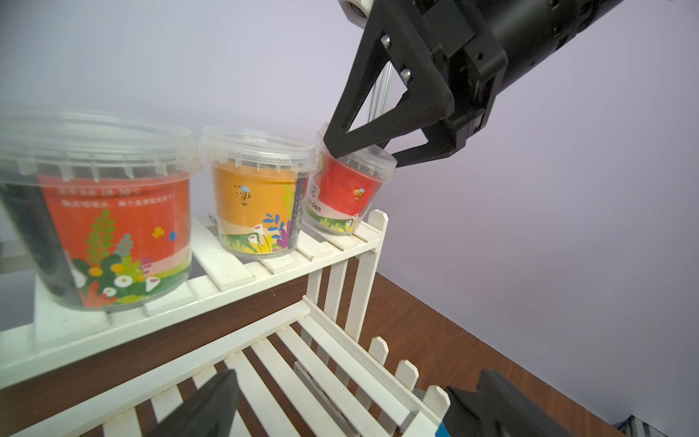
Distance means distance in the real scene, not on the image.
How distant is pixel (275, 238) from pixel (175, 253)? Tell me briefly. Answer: distance from pixel (175, 253) to pixel (275, 238) is roughly 53 mm
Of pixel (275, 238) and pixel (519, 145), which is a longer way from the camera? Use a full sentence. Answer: Between pixel (519, 145) and pixel (275, 238), the one that lies farther from the camera is pixel (519, 145).
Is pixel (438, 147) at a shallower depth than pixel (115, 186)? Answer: No.
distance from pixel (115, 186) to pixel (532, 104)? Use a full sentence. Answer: The real-world distance between pixel (115, 186) and pixel (532, 104) is approximately 602 mm.
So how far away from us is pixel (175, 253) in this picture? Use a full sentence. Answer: The distance from the camera to pixel (175, 253) comes out to 113 mm.
